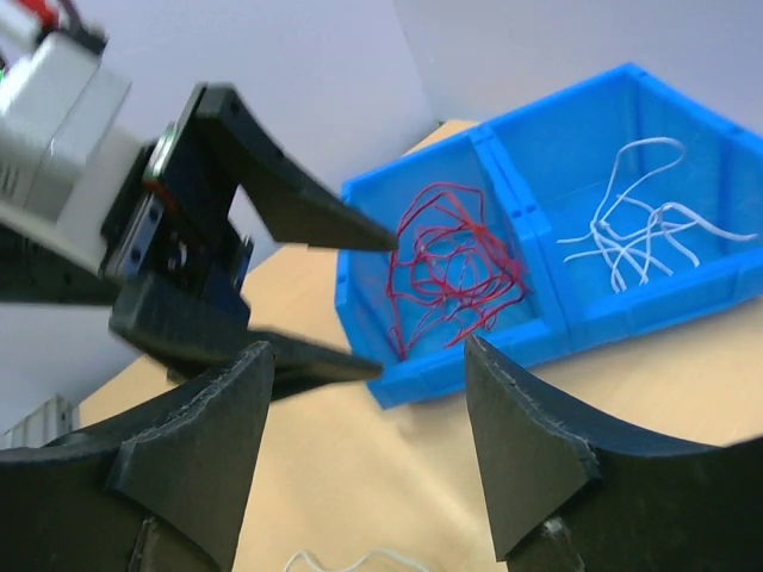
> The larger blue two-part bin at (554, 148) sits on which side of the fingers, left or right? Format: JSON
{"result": "right"}
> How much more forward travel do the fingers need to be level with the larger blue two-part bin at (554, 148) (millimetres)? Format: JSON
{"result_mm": 331}
